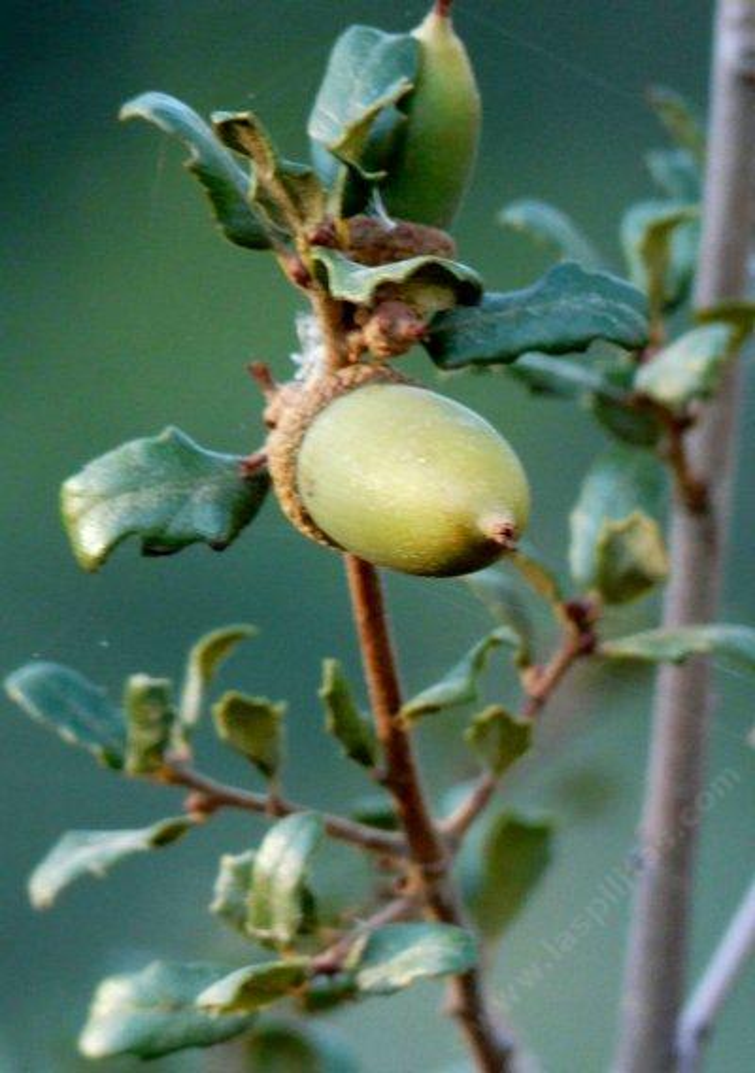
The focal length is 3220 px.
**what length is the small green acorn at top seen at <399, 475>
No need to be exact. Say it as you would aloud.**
Two centimetres.

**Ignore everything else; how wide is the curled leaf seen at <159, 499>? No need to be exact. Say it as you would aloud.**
One centimetre.

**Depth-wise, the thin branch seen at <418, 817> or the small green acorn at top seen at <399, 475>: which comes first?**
The small green acorn at top.

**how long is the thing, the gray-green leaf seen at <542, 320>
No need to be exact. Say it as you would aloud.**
Two centimetres.

